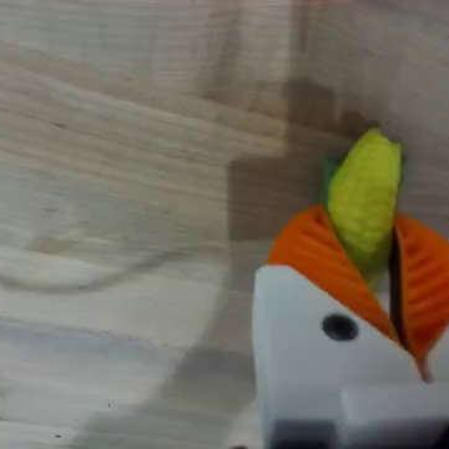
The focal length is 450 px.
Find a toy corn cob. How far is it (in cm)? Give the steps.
Pixel: (367, 192)
Edges: (327, 200), (395, 211)
Span in pixels = √((395 - 327)² + (211 - 200)²) = 69 px
Real span ≈ 2.6 cm
Depth = focal length · real span / span in pixels = 450 · 2.6 / 69 = 17.0 cm
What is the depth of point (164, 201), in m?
0.195
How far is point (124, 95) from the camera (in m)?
0.174
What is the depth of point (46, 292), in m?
0.212
